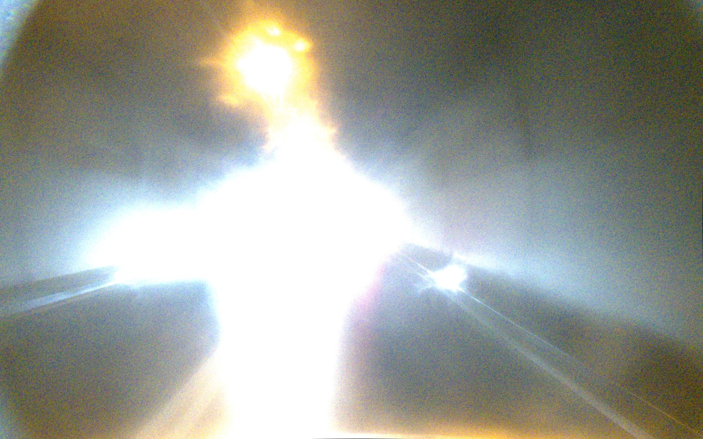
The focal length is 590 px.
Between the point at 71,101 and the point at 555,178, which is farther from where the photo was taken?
the point at 71,101

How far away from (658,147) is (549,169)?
4118 millimetres

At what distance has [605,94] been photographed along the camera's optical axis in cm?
868

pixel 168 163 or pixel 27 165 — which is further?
pixel 168 163

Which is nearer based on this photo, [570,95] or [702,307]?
[702,307]

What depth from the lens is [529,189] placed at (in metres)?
12.6

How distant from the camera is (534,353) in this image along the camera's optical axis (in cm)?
687

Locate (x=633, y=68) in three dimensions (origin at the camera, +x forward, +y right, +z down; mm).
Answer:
(7917, 3701, -1881)

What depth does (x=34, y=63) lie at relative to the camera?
11602mm

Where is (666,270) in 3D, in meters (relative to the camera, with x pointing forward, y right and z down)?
(7.19, 3.77, 0.63)

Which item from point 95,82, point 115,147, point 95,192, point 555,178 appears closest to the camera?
point 555,178

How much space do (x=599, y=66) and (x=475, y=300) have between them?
15.0 ft

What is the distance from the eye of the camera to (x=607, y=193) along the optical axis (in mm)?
8863

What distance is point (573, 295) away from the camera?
9678 millimetres

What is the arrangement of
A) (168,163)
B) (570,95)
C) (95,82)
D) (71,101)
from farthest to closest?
(168,163) > (95,82) > (71,101) > (570,95)

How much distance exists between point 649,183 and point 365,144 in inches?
931

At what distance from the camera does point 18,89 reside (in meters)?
11.3

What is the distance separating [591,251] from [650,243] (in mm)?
1585

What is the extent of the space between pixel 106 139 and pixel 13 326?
8.60 m

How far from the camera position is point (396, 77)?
1573cm

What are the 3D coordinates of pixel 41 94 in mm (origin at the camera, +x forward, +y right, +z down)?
(12150, -6487, -2386)

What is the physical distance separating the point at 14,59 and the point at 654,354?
36.9ft

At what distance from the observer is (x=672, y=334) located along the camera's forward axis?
6802 mm
